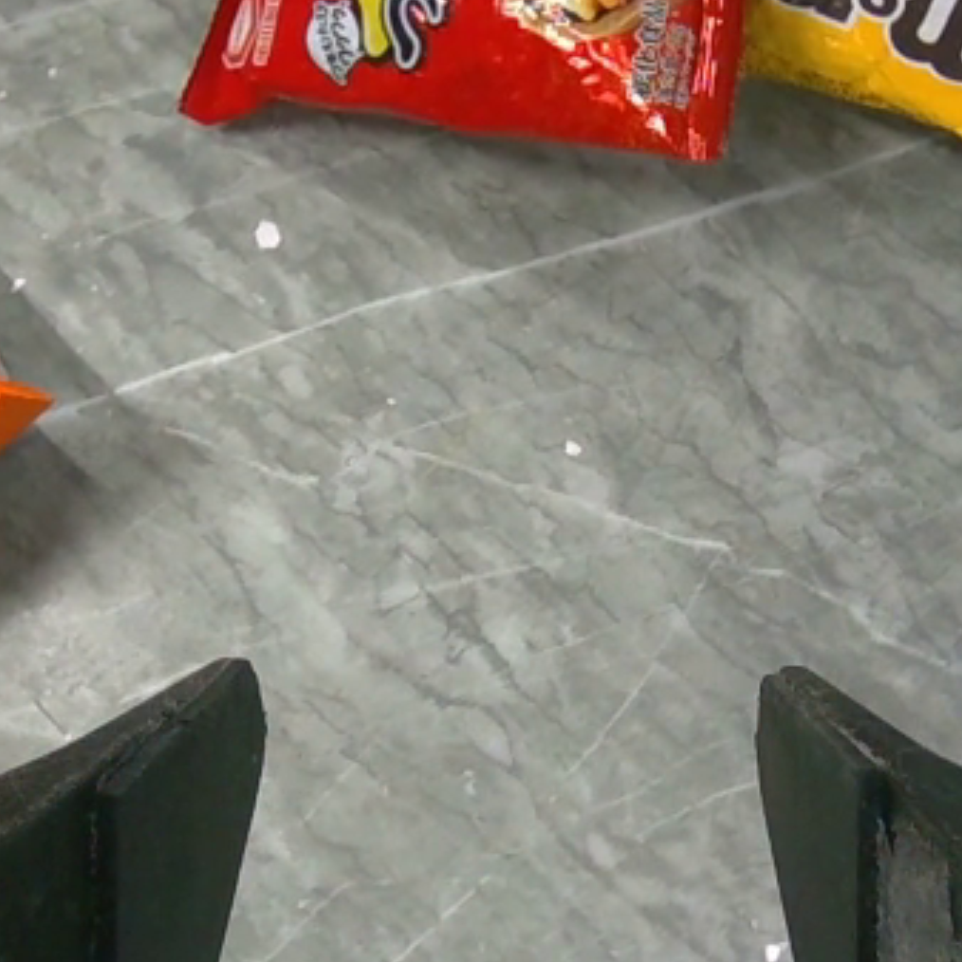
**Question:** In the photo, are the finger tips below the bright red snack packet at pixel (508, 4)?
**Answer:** yes

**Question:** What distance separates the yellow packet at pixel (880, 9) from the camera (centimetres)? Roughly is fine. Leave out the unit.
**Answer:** 25

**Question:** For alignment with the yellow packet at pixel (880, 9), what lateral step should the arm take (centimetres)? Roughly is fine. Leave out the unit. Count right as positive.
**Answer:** 8

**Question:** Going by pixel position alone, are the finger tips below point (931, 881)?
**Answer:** no

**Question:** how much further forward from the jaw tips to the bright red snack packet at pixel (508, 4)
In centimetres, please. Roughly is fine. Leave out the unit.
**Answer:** 16

